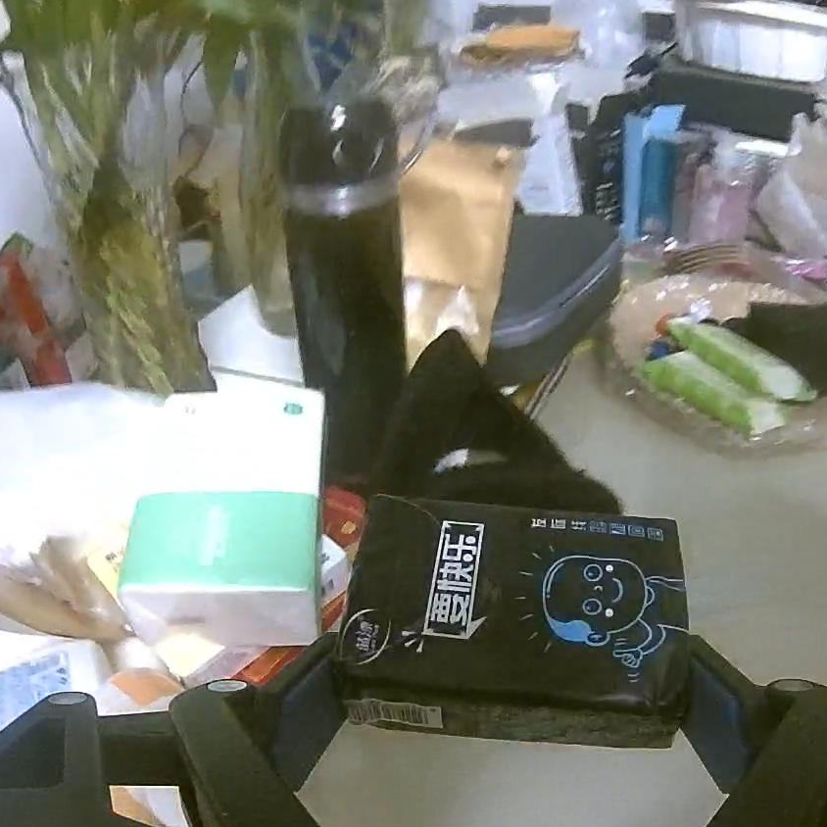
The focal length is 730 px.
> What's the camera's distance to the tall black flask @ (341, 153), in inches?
12.7 inches
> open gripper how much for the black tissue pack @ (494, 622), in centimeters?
6.6 centimeters
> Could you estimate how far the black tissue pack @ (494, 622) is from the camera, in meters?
0.136 meters
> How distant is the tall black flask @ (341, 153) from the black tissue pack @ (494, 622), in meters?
0.276 meters
